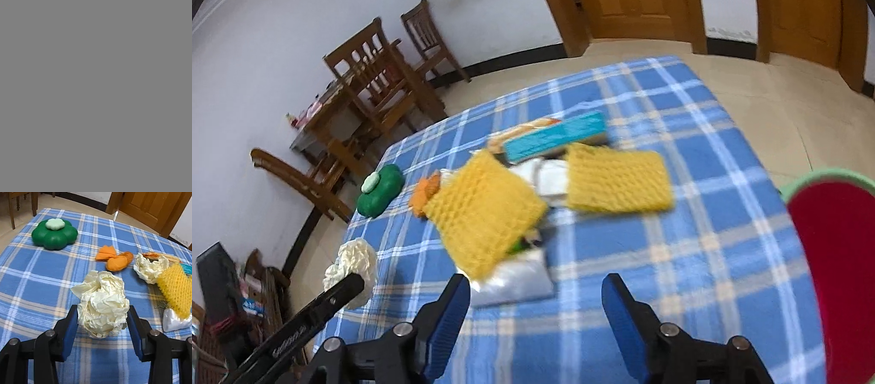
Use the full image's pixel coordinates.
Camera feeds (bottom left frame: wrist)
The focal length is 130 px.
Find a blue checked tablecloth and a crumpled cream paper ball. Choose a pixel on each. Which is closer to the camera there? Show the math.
Blue checked tablecloth: pixel (21, 288), depth: about 16.5 cm
Crumpled cream paper ball: pixel (103, 302), depth: about 10.1 cm
Depths: 10.1 < 16.5
Closer: crumpled cream paper ball
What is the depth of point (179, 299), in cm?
17.7
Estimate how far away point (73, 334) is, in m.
0.092
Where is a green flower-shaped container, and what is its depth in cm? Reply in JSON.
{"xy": [54, 234], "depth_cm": 22.1}
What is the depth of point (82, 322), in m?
0.097
